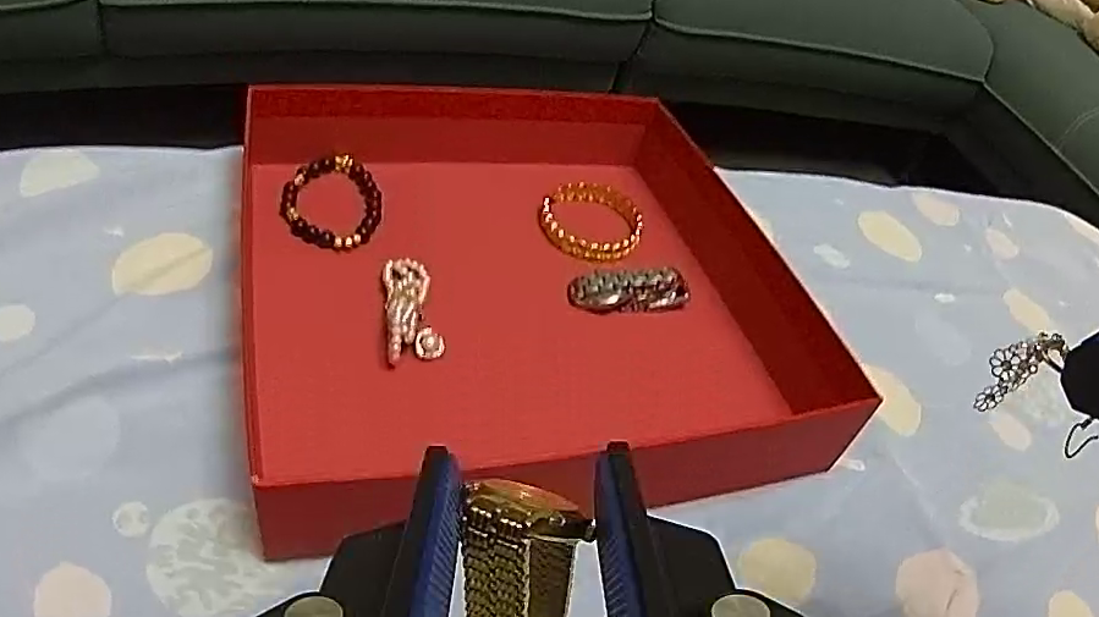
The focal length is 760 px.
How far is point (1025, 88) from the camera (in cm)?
106.1
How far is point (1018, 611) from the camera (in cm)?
26.5
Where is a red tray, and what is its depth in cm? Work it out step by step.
Position in the image: (743, 387)
Opposite edges: (243, 327), (774, 249)
Apparent size = sqrt((774 - 243)**2 + (327 - 249)**2) = 537 px
Physical size ~ 24.6 cm
Depth = focal length * physical size / apparent size = 760 * 24.6 / 537 = 34.8 cm
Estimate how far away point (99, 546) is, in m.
0.22
